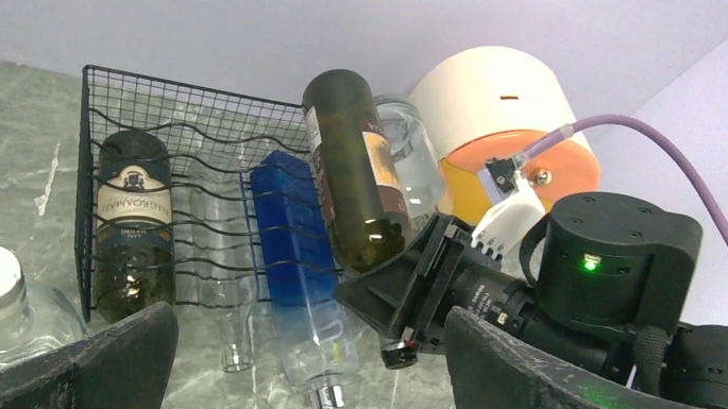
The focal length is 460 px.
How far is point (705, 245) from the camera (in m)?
0.688
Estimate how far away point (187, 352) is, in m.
0.478
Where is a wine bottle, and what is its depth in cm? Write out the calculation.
Location: (133, 270)
Edges: (97, 227), (170, 224)
Size in pixels = sqrt((170 - 97)^2 + (227 - 224)^2) = 73 px
Physical size: about 6.7 cm
Distance from the camera = focal length * physical size / size in pixels = 460 * 6.7 / 73 = 42.2 cm
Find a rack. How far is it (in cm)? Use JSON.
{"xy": [221, 128], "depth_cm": 65.1}
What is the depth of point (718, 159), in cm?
68.3
